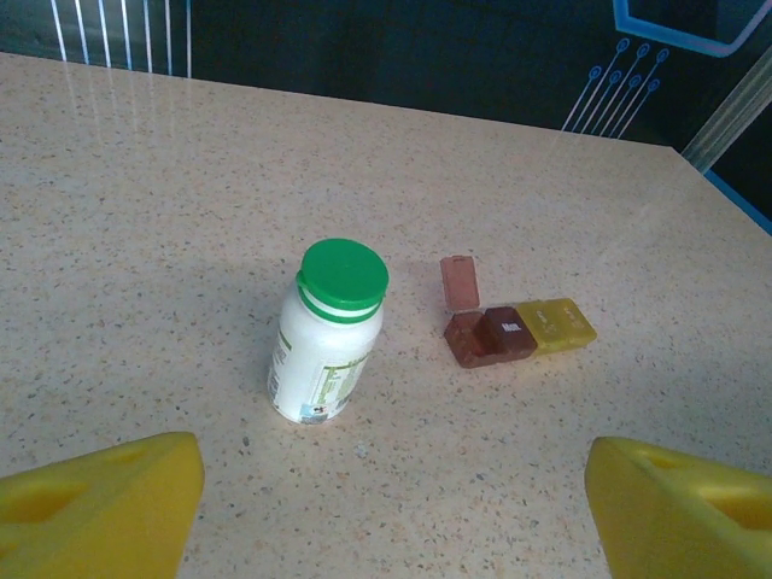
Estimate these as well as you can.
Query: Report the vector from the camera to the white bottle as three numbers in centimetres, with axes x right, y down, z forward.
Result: (-2.4, 2.8, 21.5)
